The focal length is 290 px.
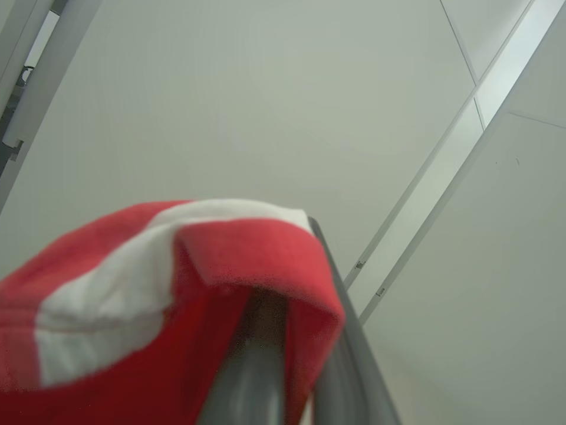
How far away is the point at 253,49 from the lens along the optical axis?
1.792 feet

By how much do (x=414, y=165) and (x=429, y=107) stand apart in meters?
0.229

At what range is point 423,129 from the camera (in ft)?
3.288

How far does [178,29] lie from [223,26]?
0.255 ft

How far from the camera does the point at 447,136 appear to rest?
103.5 cm

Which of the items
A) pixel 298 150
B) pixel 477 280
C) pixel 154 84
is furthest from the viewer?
pixel 477 280

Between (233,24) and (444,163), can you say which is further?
(444,163)

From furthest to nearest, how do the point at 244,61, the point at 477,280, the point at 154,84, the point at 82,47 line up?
the point at 477,280, the point at 244,61, the point at 154,84, the point at 82,47

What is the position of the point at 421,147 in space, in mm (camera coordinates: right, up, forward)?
(523, 247, 1050)

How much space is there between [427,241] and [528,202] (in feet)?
1.014

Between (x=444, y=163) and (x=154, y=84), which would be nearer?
(x=154, y=84)

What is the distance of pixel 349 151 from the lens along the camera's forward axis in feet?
2.766

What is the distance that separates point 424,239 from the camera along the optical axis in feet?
3.113

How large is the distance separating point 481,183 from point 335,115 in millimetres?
532

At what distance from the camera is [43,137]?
17.47 inches

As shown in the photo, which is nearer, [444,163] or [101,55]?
[101,55]

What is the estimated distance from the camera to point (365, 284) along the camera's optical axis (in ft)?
3.760

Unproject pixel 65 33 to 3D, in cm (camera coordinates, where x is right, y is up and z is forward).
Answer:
(-30.0, 24.7, 39.7)

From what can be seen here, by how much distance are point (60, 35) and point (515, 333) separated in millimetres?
1180

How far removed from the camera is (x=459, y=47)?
868 mm

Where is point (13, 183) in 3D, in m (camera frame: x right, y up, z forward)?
(-0.414, 0.044, 0.450)

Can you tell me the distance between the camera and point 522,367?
72.5 cm

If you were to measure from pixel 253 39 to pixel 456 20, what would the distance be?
63.4cm
